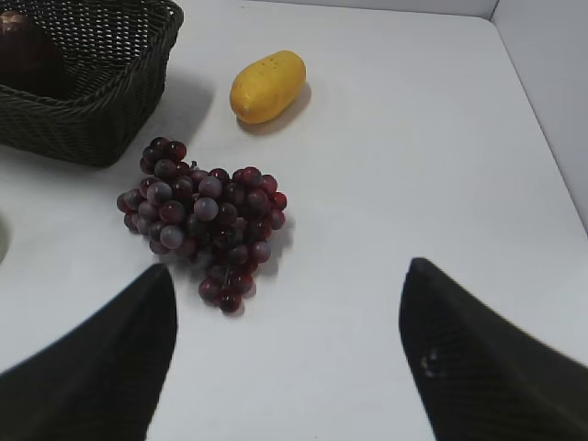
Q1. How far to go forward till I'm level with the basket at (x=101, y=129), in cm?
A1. 31

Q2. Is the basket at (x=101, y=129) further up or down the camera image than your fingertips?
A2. Up.

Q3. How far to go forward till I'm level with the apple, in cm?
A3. 37

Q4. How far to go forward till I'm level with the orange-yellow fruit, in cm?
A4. 39

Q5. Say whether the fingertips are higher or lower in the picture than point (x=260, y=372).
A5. Higher.

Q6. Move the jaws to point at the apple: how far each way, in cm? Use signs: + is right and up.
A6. [-25, 2]

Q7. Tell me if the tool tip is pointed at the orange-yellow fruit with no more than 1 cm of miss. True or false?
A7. False.

